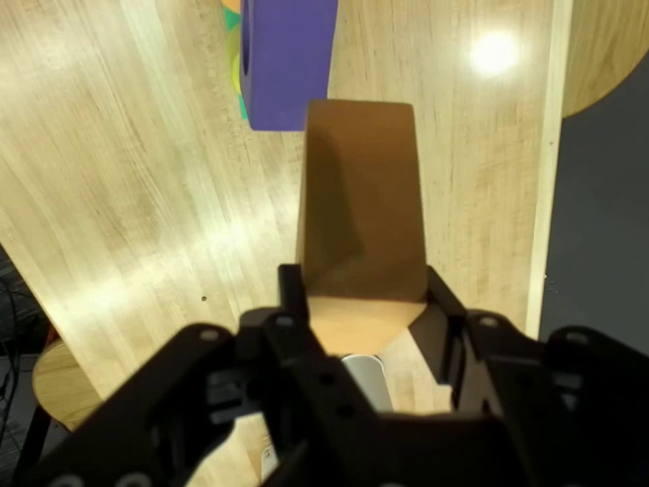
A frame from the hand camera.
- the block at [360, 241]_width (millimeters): 41
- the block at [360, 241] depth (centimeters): 15.8
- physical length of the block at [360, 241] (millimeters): 93
